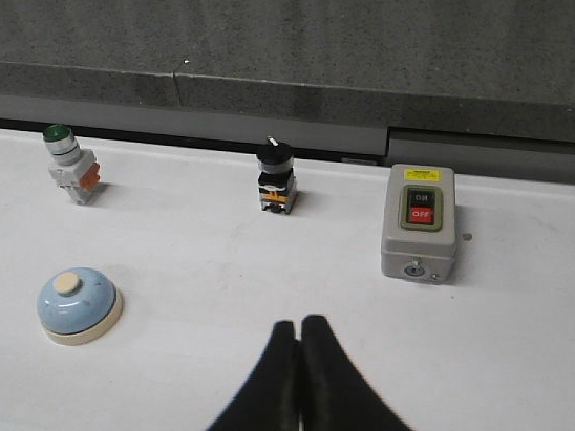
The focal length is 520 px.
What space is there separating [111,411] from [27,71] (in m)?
0.39

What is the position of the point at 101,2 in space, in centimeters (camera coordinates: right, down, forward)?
(-24.1, -27.6, 68.1)

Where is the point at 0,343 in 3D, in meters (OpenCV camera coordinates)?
(-0.229, 0.102, 0.420)

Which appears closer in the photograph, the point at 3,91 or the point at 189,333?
the point at 189,333

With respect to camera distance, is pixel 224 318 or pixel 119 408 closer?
pixel 119 408

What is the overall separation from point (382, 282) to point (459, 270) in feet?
0.23

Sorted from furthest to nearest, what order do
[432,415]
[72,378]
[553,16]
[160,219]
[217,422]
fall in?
[553,16], [160,219], [72,378], [432,415], [217,422]

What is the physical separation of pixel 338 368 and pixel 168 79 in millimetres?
492

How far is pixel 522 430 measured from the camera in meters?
0.34

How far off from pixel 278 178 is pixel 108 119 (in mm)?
251

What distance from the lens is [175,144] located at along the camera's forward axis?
613mm

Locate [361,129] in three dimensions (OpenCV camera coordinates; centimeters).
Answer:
(7.8, -9.0, 54.2)

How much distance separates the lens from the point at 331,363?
9.0 centimetres

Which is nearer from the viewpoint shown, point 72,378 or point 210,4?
point 72,378

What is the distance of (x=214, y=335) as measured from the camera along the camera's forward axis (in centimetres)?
41.6

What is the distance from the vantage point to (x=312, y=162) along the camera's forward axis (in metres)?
0.57

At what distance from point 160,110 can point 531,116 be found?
384 millimetres

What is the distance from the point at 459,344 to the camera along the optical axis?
1.297ft

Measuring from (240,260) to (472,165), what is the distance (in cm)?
26.1

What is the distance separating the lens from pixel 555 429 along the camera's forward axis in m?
0.34

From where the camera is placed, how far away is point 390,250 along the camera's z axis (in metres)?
0.42

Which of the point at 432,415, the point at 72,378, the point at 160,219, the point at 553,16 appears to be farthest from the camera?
the point at 553,16

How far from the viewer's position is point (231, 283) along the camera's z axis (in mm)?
452
